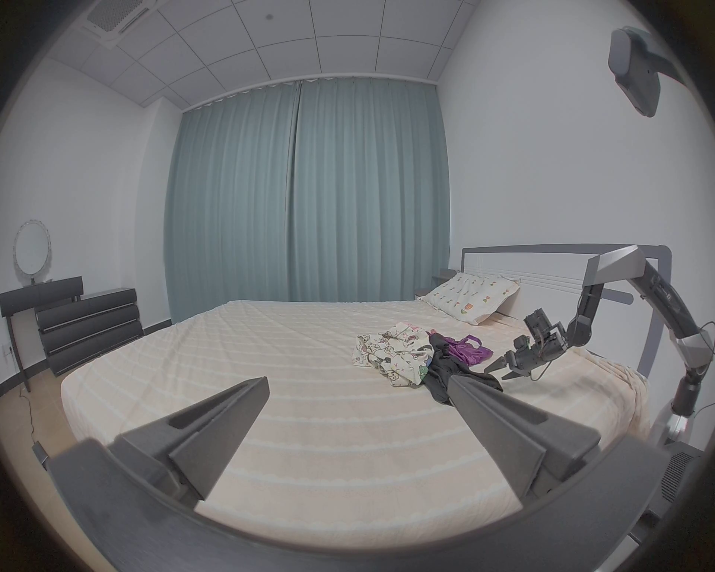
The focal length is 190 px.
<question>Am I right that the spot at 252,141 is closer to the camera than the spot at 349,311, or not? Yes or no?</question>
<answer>no</answer>
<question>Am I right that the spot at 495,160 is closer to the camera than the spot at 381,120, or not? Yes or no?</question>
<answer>yes</answer>
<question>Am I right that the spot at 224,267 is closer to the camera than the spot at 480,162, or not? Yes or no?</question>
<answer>no</answer>
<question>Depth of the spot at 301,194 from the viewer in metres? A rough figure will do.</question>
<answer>1.7</answer>
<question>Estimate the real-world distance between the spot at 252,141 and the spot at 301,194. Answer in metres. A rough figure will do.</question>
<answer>0.9</answer>
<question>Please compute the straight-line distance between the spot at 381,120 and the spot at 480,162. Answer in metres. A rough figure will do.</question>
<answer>1.1</answer>
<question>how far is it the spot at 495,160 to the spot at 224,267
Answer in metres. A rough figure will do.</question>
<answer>2.6</answer>
